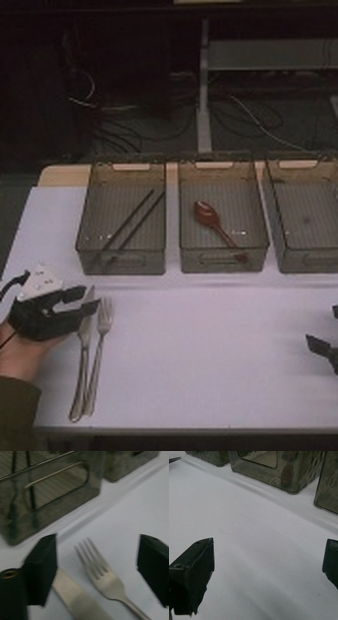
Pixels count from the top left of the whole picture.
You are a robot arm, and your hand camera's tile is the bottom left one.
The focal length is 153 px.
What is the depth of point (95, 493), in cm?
22.4
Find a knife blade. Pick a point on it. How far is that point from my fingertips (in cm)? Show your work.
Where the fingertips would meet: at (97, 545), depth ≈ 11.4 cm
Knife blade: at (76, 595), depth ≈ 14.2 cm
Ahead = object depth - fingertip depth = 14.2 - 11.4 = 2.8 cm
Right of the fingertips ≈ -1.7 cm
Down from the fingertips ≈ 4.9 cm
Total distance = sqrt(ahead^2 + right^2 + down^2) = sqrt(2.8^2 + (-1.7)^2 + 4.9^2) = 5.9 cm
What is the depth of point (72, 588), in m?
0.146
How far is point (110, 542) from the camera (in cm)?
18.0
